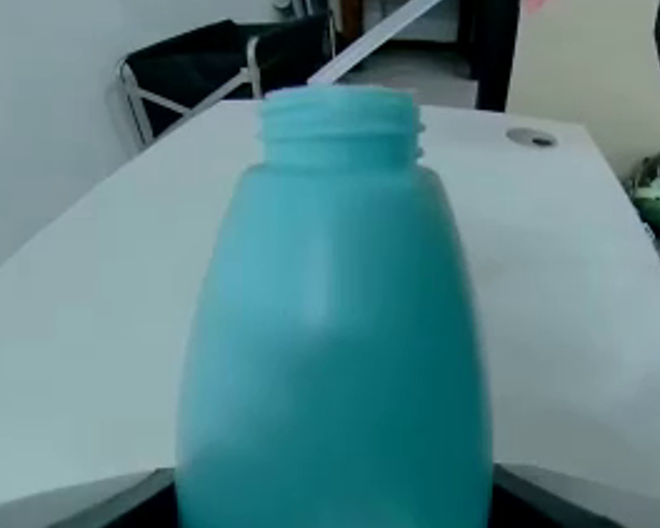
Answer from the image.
- Give the depth of point 253,123 relative to the camera.
- 54.6 cm.
- What's the range from the camera to point 483,439?
- 6.2 cm.
- Tell me the distance between the camera and point 521,226.
- 30.4 cm.
- Need depth of point 208,83 from the camera.
- 107.1 cm.
